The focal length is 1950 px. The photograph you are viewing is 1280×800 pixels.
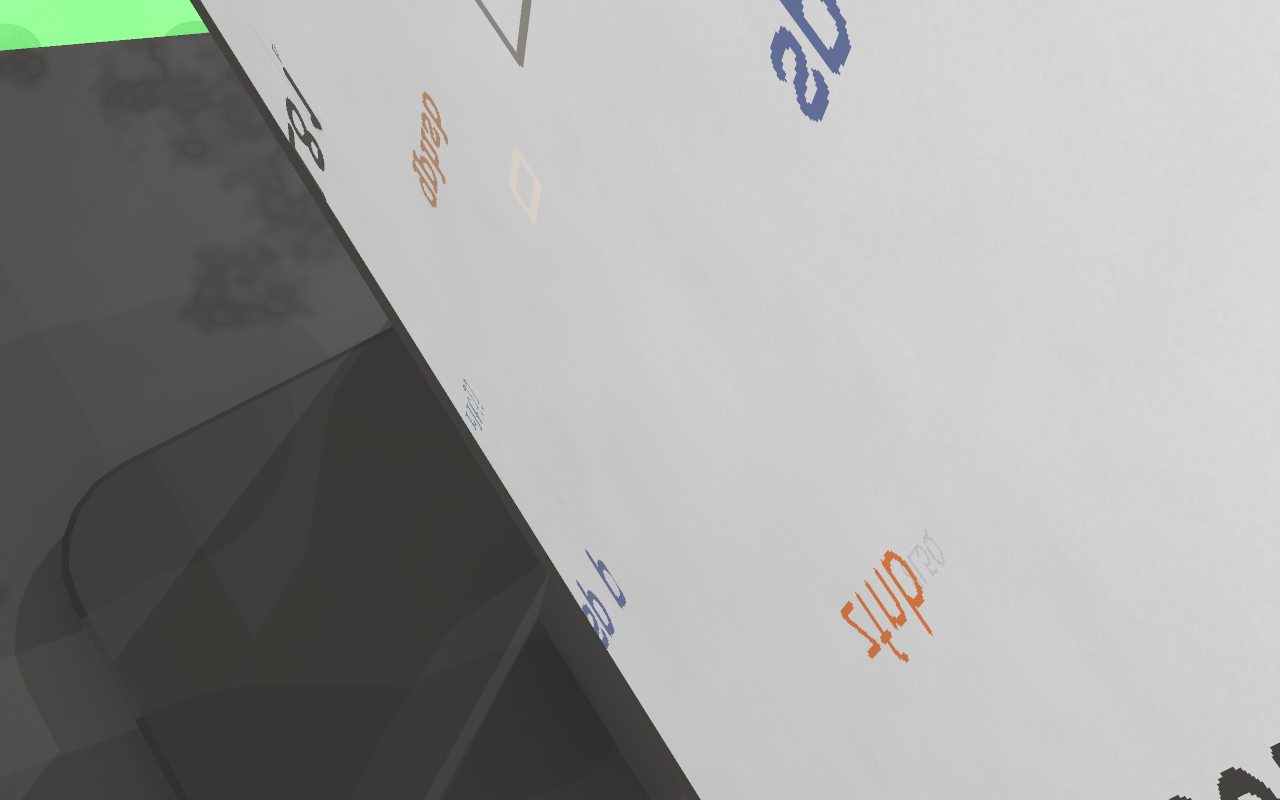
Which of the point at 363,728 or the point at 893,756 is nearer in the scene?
the point at 893,756

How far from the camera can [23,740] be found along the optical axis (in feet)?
1.448

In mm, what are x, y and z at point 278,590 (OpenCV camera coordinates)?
(-84, 44, 452)

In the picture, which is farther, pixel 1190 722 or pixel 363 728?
pixel 363 728

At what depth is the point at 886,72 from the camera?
17.3 centimetres

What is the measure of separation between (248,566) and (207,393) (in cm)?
5.0

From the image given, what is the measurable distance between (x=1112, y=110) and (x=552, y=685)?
0.322 metres

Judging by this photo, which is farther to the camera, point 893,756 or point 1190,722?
point 893,756

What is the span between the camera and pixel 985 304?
0.177 m

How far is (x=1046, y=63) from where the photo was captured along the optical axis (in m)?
0.151

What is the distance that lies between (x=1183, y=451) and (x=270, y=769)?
1.030 ft

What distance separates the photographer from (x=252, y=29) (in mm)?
381

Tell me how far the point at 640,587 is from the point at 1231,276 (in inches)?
7.58

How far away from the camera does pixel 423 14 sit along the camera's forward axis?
0.282 meters

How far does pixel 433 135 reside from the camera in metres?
0.307

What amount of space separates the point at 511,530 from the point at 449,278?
13.5 cm

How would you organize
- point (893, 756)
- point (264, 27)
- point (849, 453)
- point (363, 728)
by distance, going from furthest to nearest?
point (363, 728) > point (264, 27) > point (893, 756) > point (849, 453)

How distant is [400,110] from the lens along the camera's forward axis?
0.316m

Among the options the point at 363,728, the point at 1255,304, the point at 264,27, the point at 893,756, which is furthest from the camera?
the point at 363,728

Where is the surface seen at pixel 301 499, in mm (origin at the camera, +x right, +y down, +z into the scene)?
(-80, 24, 461)

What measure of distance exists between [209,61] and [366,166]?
179 millimetres

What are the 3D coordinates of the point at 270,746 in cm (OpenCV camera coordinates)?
(-8.3, 7.8, 43.8)

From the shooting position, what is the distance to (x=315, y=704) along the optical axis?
44.3 cm
